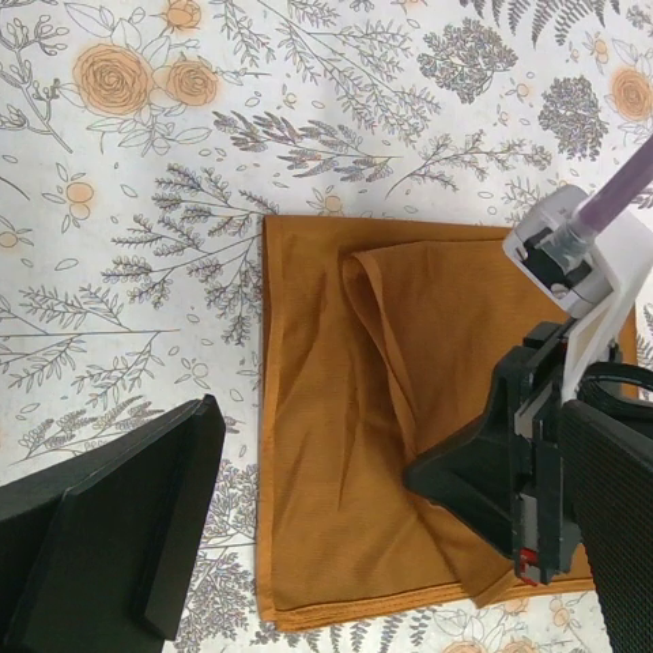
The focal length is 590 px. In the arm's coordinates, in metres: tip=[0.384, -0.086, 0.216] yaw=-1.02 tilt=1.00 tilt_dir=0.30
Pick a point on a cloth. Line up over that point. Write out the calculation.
Cloth: pixel (402, 302)
Where the gripper would land: (266, 390)
Gap right in the image ≈ 0.083 m
Gap up in the image ≈ 0.053 m
Image right, in the arm's axes = (cos(yaw), sin(yaw)) = (cos(-1.02), sin(-1.02)) = (0.523, -0.852)
Image up, in the arm's axes = (-sin(yaw), cos(yaw)) = (0.852, 0.523)
Move = gap right × image right + gap up × image up = 0.083 × (0.523, -0.852) + 0.053 × (0.852, 0.523) = (0.089, -0.043) m
Goal = tip + move = (0.384, -0.086) + (0.089, -0.043) = (0.473, -0.129) m
Distance to move = √(0.089² + (-0.043)²) = 0.099 m
Already lined up (within 0.02 m)? 0.099 ≥ 0.02, so no
